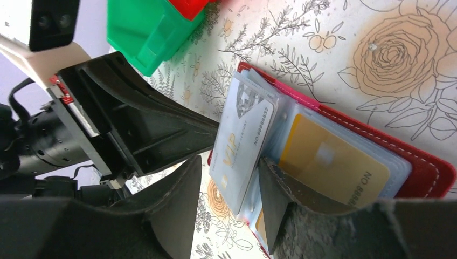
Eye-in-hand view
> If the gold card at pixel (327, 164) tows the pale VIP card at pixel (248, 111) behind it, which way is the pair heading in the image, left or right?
right
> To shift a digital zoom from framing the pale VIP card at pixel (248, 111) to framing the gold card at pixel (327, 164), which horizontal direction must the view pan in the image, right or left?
right
